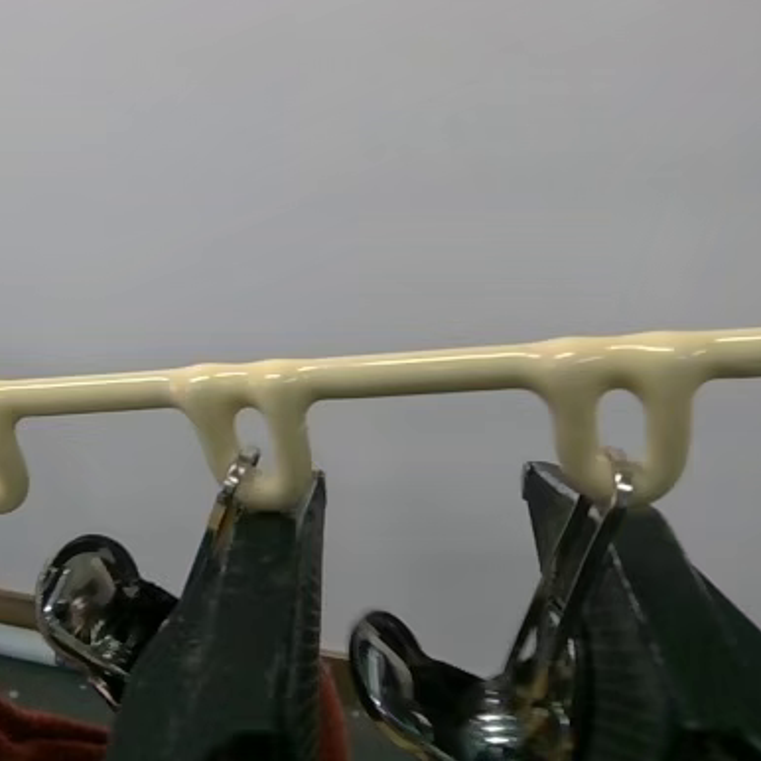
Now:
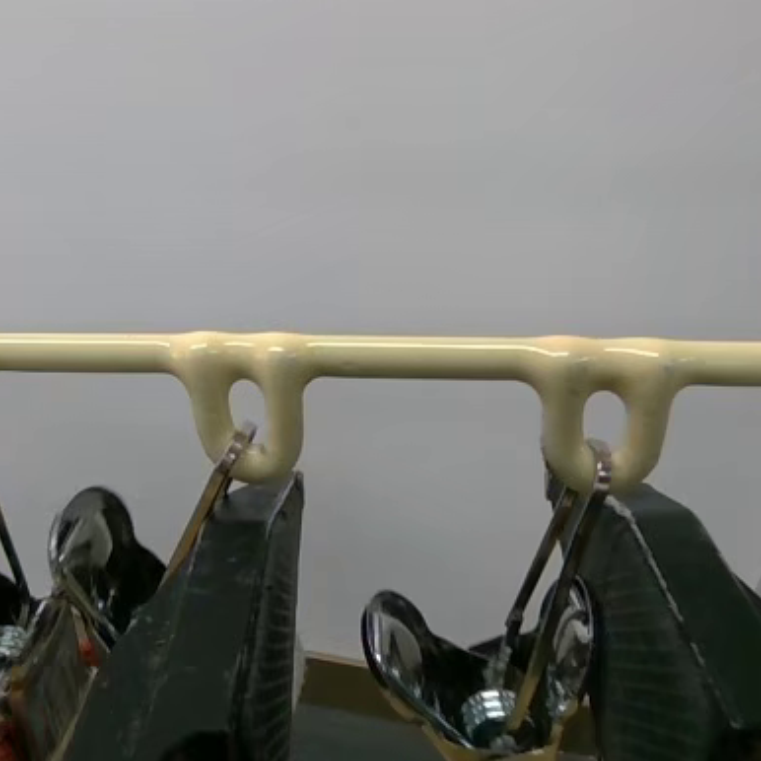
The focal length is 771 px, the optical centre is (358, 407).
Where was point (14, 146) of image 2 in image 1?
[131, 184]
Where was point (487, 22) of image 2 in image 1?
[598, 16]
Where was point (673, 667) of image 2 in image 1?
on the gripper
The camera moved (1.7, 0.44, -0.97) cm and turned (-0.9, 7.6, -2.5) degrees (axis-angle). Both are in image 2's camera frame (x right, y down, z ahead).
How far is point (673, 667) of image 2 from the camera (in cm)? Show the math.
Same point in image 1: it moves with the camera, so can't triangulate
Depth ≈ 6.7 cm
